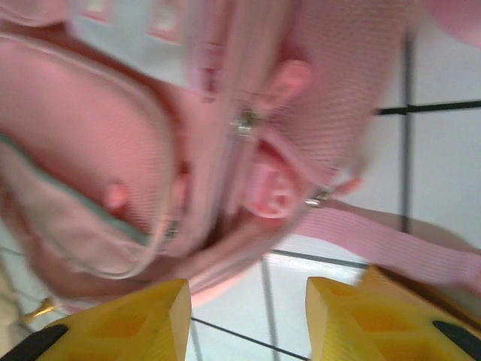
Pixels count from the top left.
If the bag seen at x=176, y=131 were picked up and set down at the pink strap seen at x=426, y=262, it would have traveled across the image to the right.
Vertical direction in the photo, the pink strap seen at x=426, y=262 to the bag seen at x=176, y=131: up.
